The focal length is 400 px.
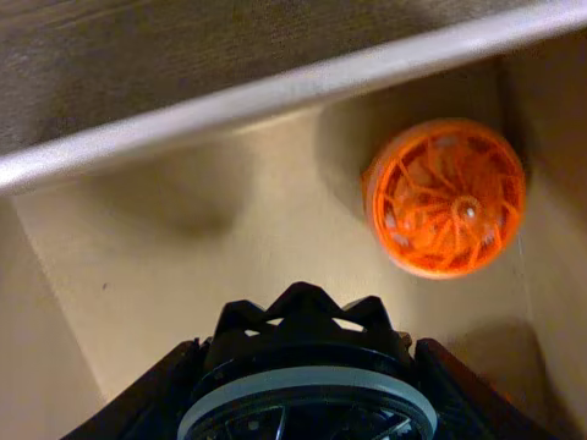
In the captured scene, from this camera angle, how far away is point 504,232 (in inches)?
4.95

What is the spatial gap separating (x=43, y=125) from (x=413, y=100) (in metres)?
0.134

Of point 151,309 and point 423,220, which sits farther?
point 151,309

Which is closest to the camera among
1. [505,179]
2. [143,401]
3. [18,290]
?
[143,401]

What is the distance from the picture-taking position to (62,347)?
0.158 metres

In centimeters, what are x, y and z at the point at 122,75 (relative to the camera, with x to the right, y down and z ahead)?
(-6.0, -5.1, 14.2)

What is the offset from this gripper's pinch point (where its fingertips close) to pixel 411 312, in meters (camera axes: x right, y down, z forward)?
(0.045, 0.004, 0.066)

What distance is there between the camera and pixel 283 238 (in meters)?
0.155

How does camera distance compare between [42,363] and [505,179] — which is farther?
[42,363]

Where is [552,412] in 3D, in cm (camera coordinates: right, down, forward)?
(11.4, 8.5, 16.7)

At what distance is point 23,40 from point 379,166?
12.9 centimetres

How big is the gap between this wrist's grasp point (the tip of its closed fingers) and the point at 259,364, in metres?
0.021

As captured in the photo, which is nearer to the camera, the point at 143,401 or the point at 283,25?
the point at 143,401

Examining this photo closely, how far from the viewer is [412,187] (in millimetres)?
122

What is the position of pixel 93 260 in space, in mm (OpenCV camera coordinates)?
(-78, 16, 157)

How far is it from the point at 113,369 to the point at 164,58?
126 millimetres

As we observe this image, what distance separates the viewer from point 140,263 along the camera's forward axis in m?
0.157

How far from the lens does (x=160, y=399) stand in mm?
70

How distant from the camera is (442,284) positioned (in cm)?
15.9

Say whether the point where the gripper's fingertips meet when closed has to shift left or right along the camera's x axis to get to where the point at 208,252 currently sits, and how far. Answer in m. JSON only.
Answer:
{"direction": "left", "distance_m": 0.036}

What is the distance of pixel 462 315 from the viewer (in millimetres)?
162

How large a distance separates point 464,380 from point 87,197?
140 millimetres

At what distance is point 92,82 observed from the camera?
0.467 ft

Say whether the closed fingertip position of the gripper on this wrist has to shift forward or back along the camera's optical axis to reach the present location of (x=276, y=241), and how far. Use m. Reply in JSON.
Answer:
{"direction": "forward", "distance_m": 0.060}

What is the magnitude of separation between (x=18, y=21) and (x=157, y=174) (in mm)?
67

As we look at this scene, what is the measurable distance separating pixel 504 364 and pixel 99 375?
173mm

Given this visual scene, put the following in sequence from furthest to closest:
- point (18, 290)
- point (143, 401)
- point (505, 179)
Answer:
point (18, 290) → point (505, 179) → point (143, 401)
